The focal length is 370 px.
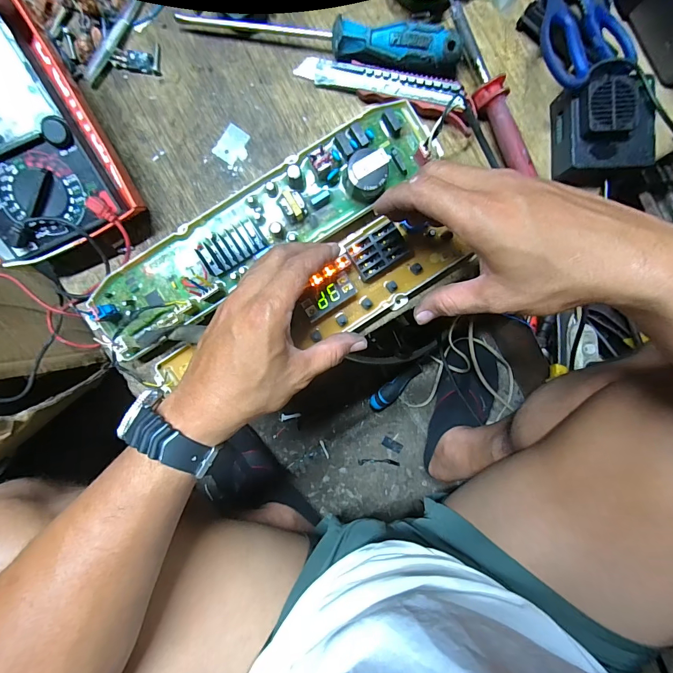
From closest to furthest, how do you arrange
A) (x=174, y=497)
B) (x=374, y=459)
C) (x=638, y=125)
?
(x=174, y=497), (x=638, y=125), (x=374, y=459)

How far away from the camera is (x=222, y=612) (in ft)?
1.06

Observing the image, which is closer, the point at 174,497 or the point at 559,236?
the point at 559,236

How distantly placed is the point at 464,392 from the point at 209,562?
0.45 m

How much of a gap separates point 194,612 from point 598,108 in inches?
21.47

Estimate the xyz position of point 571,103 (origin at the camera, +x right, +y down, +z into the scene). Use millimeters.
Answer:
(200, -197, 316)

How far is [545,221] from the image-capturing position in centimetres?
20.0

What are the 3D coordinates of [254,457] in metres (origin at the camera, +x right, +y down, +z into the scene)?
(-0.143, 0.212, 0.634)

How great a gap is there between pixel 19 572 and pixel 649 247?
1.303 feet

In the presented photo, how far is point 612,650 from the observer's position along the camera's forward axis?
30.0 centimetres

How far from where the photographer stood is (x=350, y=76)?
13.24 inches

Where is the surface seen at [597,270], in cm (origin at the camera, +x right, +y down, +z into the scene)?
(13.7, -3.4, 19.4)

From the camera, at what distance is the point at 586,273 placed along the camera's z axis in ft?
0.64

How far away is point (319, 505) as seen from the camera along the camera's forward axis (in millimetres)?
680

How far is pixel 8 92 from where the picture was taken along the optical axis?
0.911ft

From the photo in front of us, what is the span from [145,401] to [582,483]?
1.143ft

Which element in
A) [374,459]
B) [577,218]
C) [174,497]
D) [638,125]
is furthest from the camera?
[374,459]

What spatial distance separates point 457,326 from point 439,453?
209mm

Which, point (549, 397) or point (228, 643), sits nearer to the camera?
point (228, 643)

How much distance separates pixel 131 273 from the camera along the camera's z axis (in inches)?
12.98

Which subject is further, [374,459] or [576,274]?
[374,459]

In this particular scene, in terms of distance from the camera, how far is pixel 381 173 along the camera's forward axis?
0.998 feet

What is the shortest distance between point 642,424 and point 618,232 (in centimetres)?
16.5
